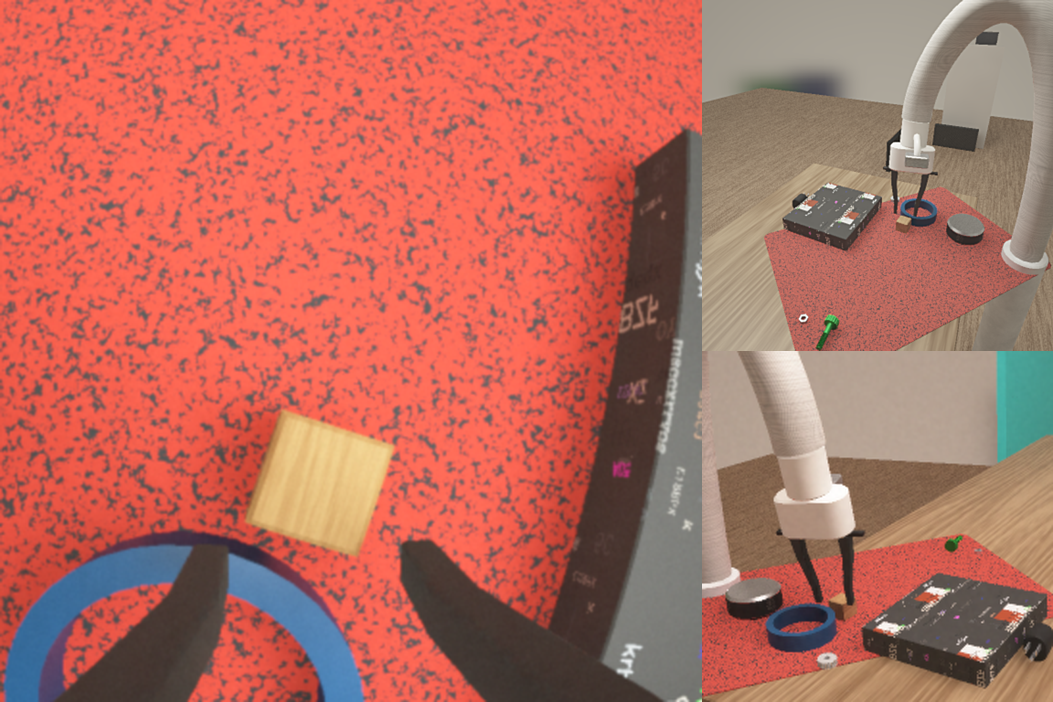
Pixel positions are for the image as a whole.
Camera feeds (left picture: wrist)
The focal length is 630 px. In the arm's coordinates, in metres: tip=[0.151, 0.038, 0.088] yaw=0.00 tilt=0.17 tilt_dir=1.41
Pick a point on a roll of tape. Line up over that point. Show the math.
Roll of tape: at (251, 581)
Where the gripper would land: (304, 544)
Error right in the picture ≈ -0.015 m
Error up in the picture ≈ -0.005 m
Picture right, in the arm's axes = (cos(yaw), sin(yaw)) = (cos(0.00), sin(0.00)) = (1.000, 0.000)
Picture up, in the arm's axes = (-sin(yaw), cos(yaw)) = (0.000, 1.000)
Move = error right × picture right + error up × picture up = -0.015 × (1.000, 0.000) + (-0.005) × (0.000, 1.000) = (-0.015, -0.005) m
New position = tip + move = (0.151, 0.038) + (-0.015, -0.005) = (0.136, 0.033) m
Length of the move = √((-0.015)² + (-0.005)²) = 0.016 m
Already lined up (within 0.02 m)? 0.016 < 0.02, so yes
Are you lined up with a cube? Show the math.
Cube: at (318, 484)
Where the gripper would land: (304, 544)
Error right in the picture ≈ 0.001 m
Error up in the picture ≈ 0.019 m
Picture right, in the arm's axes = (cos(yaw), sin(yaw)) = (cos(0.00), sin(0.00)) = (1.000, 0.000)
Picture up, in the arm's axes = (-sin(yaw), cos(yaw)) = (0.000, 1.000)
Move = error right × picture right + error up × picture up = 0.001 × (1.000, 0.000) + 0.019 × (0.000, 1.000) = (0.001, 0.019) m
New position = tip + move = (0.151, 0.038) + (0.001, 0.019) = (0.152, 0.057) m
Length of the move = √(0.001² + 0.019²) = 0.019 m
Lined up (within 0.02 m)? 0.019 < 0.02, so yes
